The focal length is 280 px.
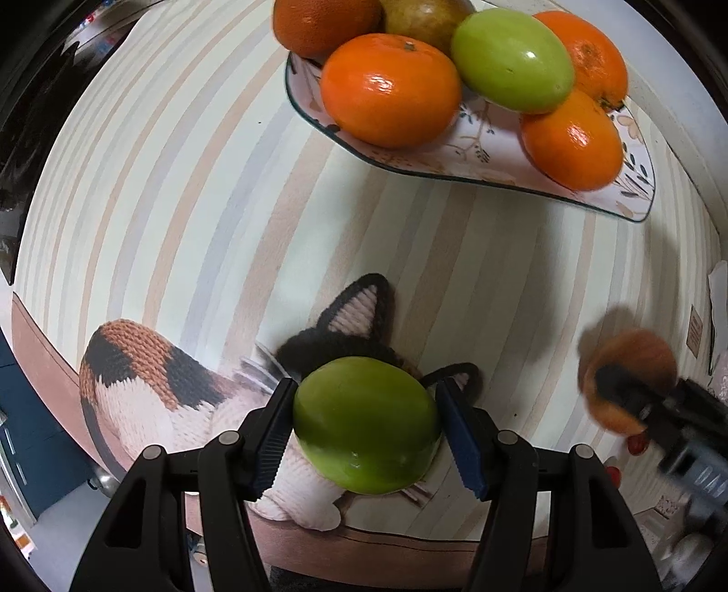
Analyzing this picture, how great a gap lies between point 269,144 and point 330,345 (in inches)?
4.55

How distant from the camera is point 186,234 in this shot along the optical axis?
13.0cm

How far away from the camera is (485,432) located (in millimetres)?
74

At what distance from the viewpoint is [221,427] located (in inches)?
5.27

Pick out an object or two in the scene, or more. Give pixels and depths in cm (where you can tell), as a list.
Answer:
- plate [635,201]
- green apple [364,426]: 8.6 cm

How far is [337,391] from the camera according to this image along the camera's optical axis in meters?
0.09

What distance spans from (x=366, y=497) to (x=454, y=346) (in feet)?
0.34

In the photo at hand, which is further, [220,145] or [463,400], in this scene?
[220,145]

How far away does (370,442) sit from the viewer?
85mm

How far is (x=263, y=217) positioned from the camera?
0.13m

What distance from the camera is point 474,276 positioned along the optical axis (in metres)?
0.14

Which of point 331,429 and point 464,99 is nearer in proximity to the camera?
point 331,429

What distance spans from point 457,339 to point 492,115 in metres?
0.14

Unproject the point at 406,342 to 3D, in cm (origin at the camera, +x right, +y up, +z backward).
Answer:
(2.0, -1.7, -13.6)

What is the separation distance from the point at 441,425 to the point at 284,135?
16.5 cm

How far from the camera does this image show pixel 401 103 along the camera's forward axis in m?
0.08

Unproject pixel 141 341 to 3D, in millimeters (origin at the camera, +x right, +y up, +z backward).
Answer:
(-139, -20, -131)
